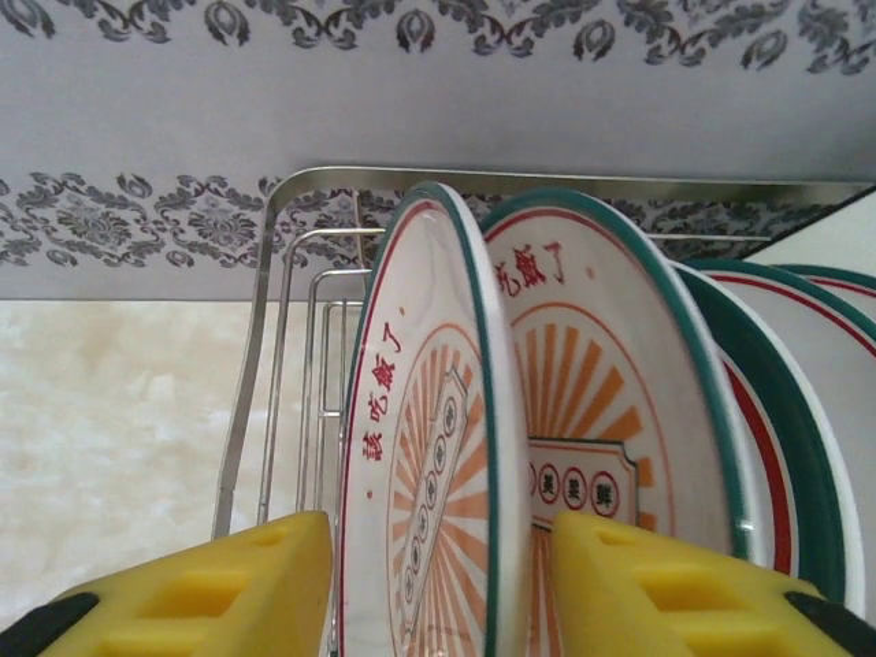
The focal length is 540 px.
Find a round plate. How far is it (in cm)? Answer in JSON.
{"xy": [634, 423], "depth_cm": 13.2}
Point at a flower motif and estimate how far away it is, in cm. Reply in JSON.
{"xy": [223, 226], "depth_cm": 25.7}
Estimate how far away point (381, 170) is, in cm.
22.4
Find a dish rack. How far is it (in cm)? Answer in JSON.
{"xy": [342, 311], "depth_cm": 32.0}
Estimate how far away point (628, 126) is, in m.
0.21
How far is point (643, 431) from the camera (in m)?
0.13
